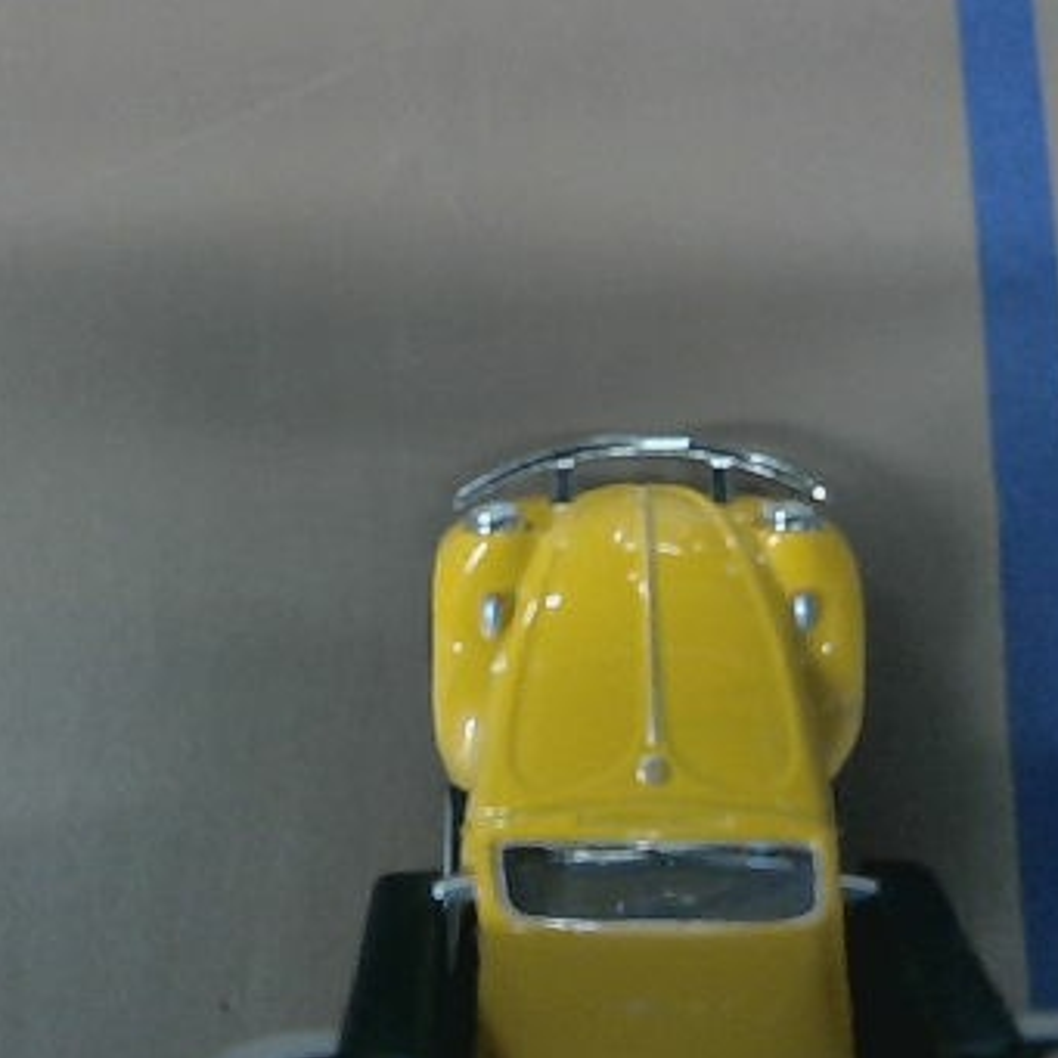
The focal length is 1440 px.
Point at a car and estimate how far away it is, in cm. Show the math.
Position in the image: (646, 606)
Edge pixels: (464, 814), (834, 810)
Size in the image = √((834 - 464)² + (814 - 810)²) = 370 px
Actual size ≈ 3.6 cm
Distance from the camera = focal length × actual size / size in the image = 1440 × 3.6 / 370 = 14.0 cm
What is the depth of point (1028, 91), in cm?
19.1
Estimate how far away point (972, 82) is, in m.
0.192
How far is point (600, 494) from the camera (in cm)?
16.1
